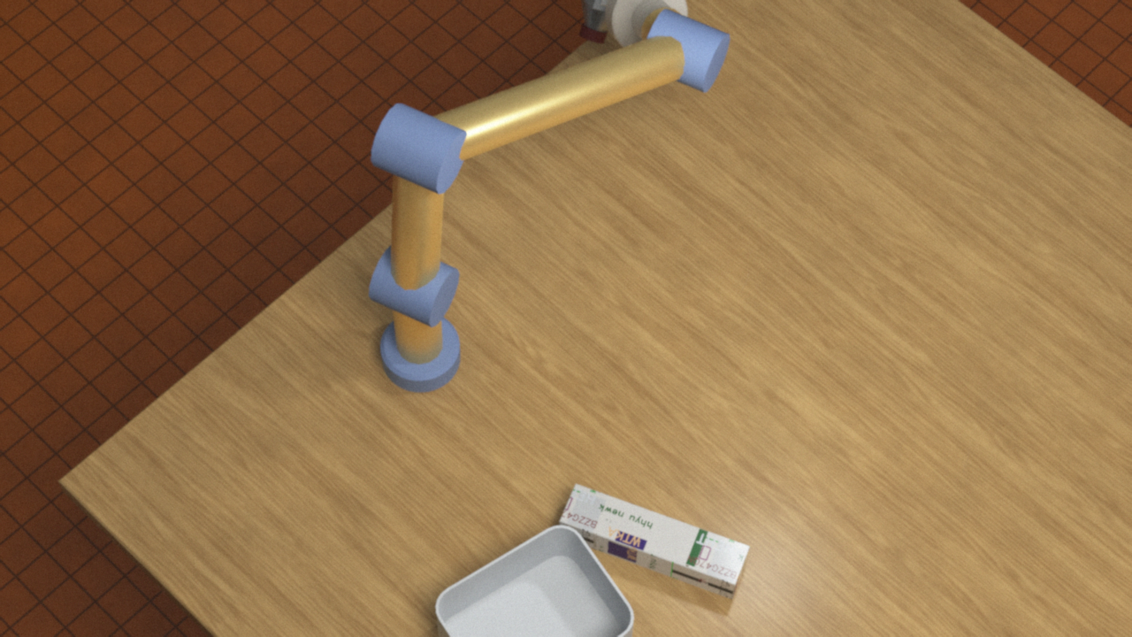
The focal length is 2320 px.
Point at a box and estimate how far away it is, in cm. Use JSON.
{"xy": [656, 541], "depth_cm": 234.8}
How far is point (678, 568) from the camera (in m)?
2.344
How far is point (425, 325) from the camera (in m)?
2.378
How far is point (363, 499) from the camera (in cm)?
241.0
